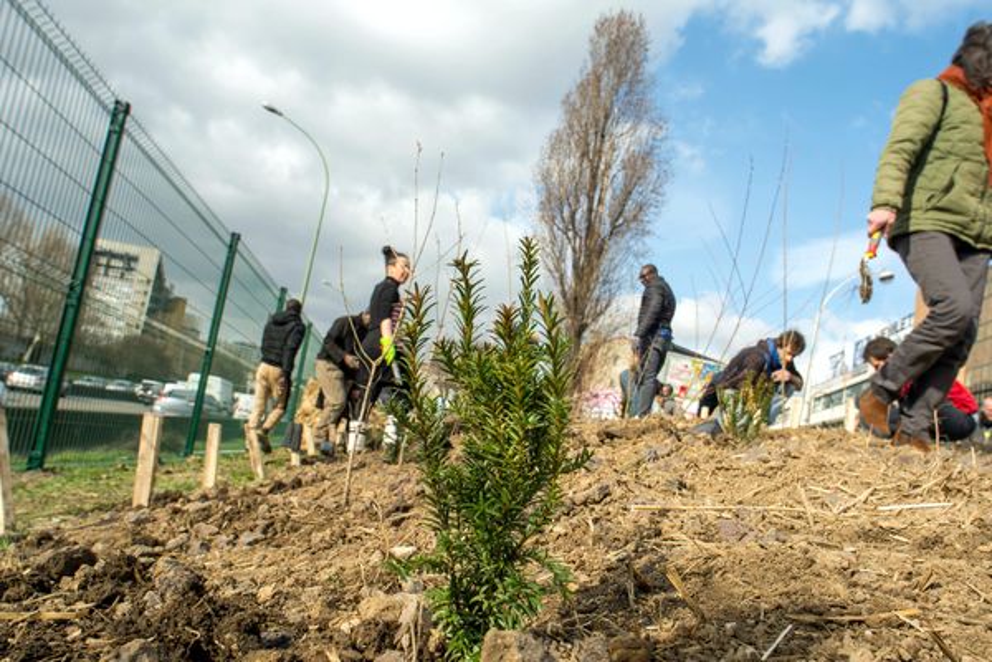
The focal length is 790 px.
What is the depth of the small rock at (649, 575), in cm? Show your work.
Opposite edges: (632, 575), (666, 575)
Real size: about 9.6 cm
Size in pixels = 666 - 632 = 34 px
Distance = focal length * real size / size in pixels = 790 * 9.6 / 34 = 223.1 cm
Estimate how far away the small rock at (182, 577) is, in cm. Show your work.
Opposite edges: (152, 580), (204, 580)
Real size: about 14.7 cm
Size in pixels = 204 - 152 = 52 px
Distance = focal length * real size / size in pixels = 790 * 14.7 / 52 = 223.3 cm
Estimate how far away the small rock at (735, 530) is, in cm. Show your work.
Opposite edges: (716, 531), (750, 531)
Real size: about 11.2 cm
Size in pixels = 750 - 716 = 34 px
Distance = focal length * real size / size in pixels = 790 * 11.2 / 34 = 260.2 cm
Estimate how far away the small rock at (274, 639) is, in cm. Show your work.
Opposite edges: (260, 640), (291, 640)
Real size: about 7.9 cm
Size in pixels = 291 - 260 = 31 px
Distance = focal length * real size / size in pixels = 790 * 7.9 / 31 = 201.3 cm
